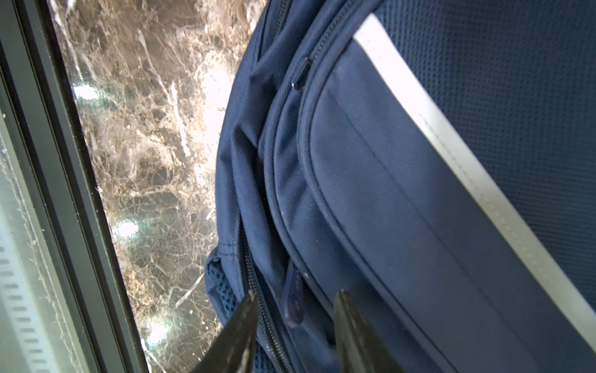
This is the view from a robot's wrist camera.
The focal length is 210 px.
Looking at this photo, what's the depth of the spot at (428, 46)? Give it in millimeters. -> 78 millimeters.
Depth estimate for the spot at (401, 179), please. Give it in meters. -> About 0.090 meters from the camera.
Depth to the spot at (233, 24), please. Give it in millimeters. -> Depth: 135 millimeters.
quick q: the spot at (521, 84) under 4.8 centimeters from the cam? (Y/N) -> N
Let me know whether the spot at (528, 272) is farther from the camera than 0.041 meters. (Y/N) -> Y
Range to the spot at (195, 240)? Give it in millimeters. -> Looks like 167 millimeters.
